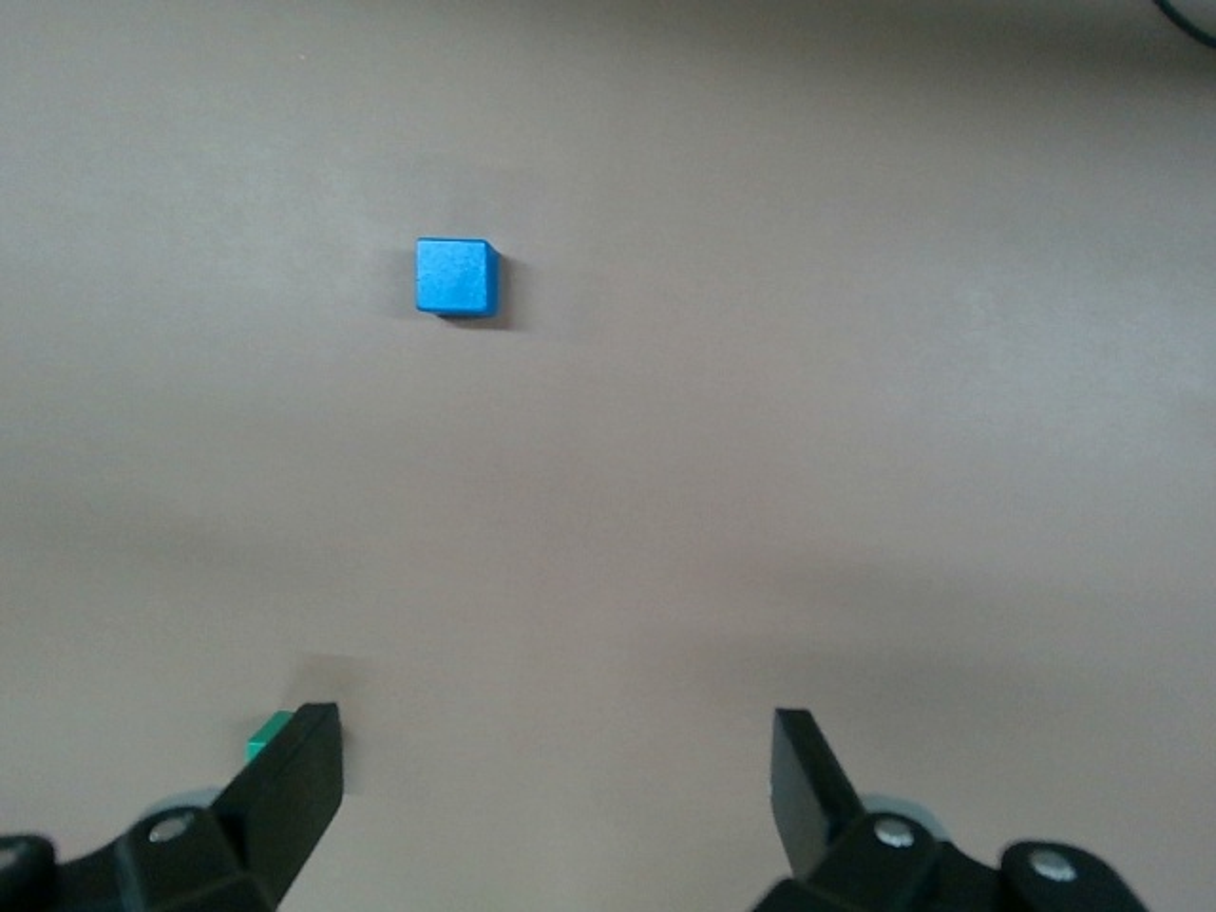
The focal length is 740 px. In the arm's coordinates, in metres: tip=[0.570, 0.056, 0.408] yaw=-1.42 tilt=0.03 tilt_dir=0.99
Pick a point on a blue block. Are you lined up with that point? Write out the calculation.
Blue block: pixel (458, 266)
Spot straight below the gripper: (605, 485)
Gap right in the image ≈ -0.096 m
Gap up in the image ≈ 0.159 m
Image right, in the arm's axes = (cos(yaw), sin(yaw)) = (cos(-1.42), sin(-1.42)) = (0.150, -0.989)
Image up, in the arm's axes = (-sin(yaw), cos(yaw)) = (0.989, 0.150)
Move = gap right × image right + gap up × image up = -0.096 × (0.150, -0.989) + 0.159 × (0.989, 0.150) = (0.143, 0.119) m
Target = tip + move = (0.570, 0.056) + (0.143, 0.119) = (0.713, 0.175) m
Length of the move = √(0.143² + 0.119²) = 0.186 m
Lined up (within 0.02 m)? 0.186 ≥ 0.02, so no
